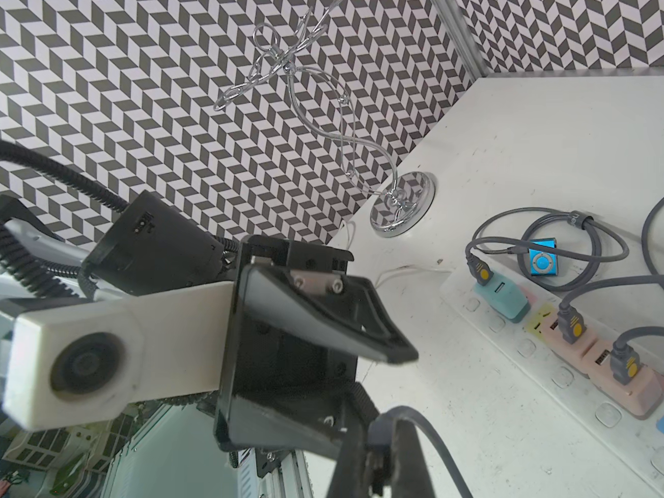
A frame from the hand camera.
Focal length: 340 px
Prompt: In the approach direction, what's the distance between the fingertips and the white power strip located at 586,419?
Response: 13.5cm

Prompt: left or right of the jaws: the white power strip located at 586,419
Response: Right

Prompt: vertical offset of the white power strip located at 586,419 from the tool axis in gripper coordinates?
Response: Down 16.1cm

